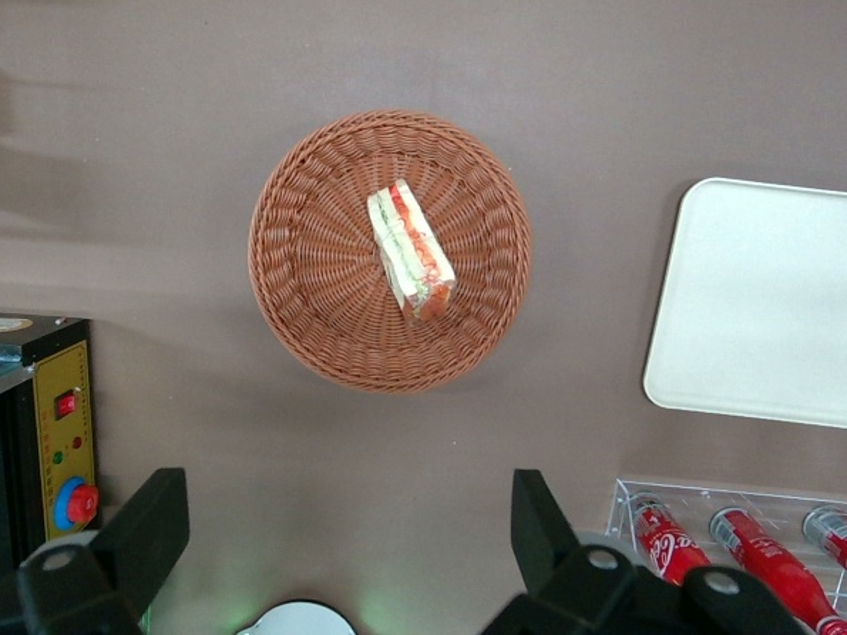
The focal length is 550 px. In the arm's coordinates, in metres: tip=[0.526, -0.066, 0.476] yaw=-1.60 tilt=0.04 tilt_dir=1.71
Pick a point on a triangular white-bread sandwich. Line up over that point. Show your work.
Triangular white-bread sandwich: at (412, 251)
Spot straight below the gripper: (397, 289)
Offset right in the picture ~ 0.014 m
Offset up in the picture ~ 0.035 m
Picture right, in the arm's axes = (cos(yaw), sin(yaw)) = (cos(-1.60), sin(-1.60)) = (-0.029, -1.000)
Picture up, in the arm's axes = (-sin(yaw), cos(yaw)) = (1.000, -0.029)
Move = offset right * picture right + offset up * picture up = 0.014 * (-0.029, -1.000) + 0.035 * (1.000, -0.029) = (0.035, -0.015) m
Goal = tip + move = (0.526, -0.066) + (0.035, -0.015) = (0.561, -0.081) m
Length of the move = sqrt(0.035**2 + (-0.015)**2) = 0.038 m
Lined up already (within 0.02 m)? 0.038 >= 0.02, so no
